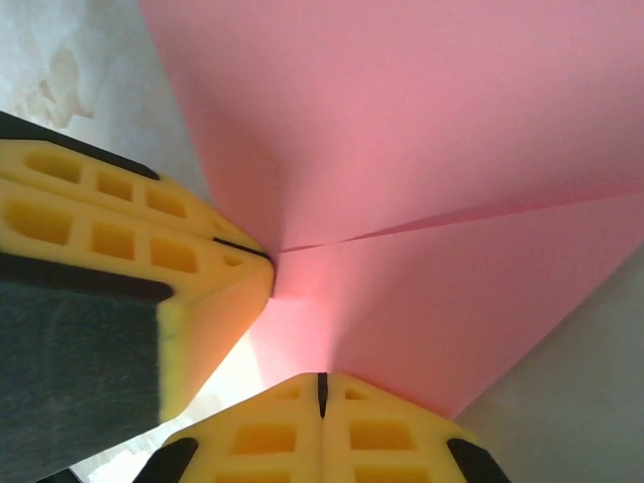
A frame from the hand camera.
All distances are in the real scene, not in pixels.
Judging from the image, how far is the point at x=226, y=129 from the point at x=225, y=259? Answer: 3.5 centimeters.
Judging from the image, how far is the point at x=4, y=123 from the point at x=470, y=409? Answer: 11.4 centimeters.
Judging from the image, how far is the point at x=320, y=135 from the point at x=1, y=106? Answer: 20.5 centimeters.
Give me the range from the camera to the point at x=383, y=100. Answer: 7.3 centimeters.
Which is closest to the camera between the point at x=4, y=123 and the point at x=1, y=106? Answer: The point at x=4, y=123.
depth of the point at x=320, y=135 Answer: 8.3 centimeters.
Depth to the point at x=226, y=129, please. Answer: 10.2 centimeters.
Is it more than 6.8 centimeters from the camera to the point at x=225, y=259? True or false? Answer: True.
